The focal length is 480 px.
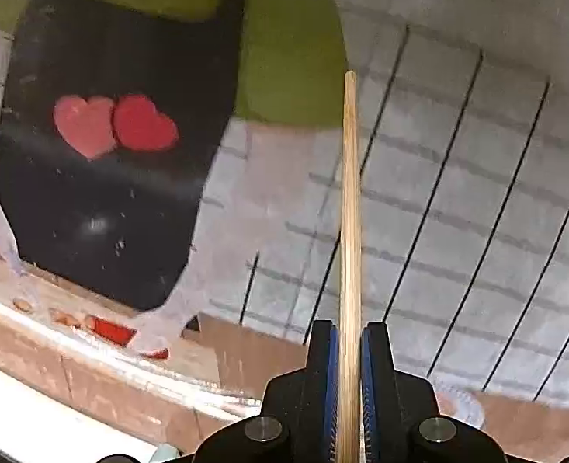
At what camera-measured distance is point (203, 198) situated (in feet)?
0.881

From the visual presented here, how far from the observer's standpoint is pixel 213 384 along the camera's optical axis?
0.306m

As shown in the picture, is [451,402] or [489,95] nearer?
[489,95]

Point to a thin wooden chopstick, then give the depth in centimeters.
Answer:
[350, 213], 15.5 centimeters

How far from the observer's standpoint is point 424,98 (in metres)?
0.233

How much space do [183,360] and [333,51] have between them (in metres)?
0.212

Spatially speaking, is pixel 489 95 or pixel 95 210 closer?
pixel 489 95

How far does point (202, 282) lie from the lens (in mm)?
285

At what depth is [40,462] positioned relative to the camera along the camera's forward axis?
0.867ft

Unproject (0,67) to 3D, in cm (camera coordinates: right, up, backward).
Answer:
(-19.5, 10.5, -26.6)

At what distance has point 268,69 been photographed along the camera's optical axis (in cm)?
24.1

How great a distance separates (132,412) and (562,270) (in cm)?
30.1

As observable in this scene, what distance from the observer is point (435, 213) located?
0.250 metres

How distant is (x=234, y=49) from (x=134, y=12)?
2.58 inches

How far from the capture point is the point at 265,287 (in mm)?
279

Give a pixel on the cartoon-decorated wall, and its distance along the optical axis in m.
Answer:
(127, 34), 0.247 m

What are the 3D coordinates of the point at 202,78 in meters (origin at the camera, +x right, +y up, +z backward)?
(-0.046, 0.082, -0.248)

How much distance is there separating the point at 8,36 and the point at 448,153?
28.6cm
